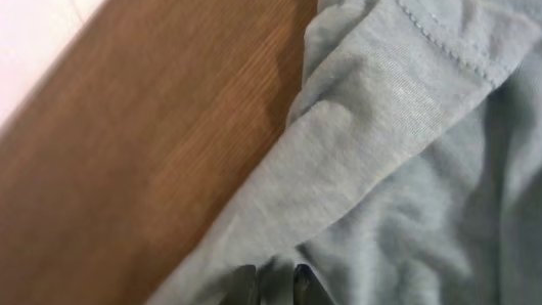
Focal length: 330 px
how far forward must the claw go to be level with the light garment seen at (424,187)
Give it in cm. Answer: Estimated 1.2 cm.
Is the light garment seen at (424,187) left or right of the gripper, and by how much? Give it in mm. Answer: Looks like 43 mm to the right.
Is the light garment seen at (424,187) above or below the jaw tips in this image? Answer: The light garment seen at (424,187) appears above the jaw tips in the image.
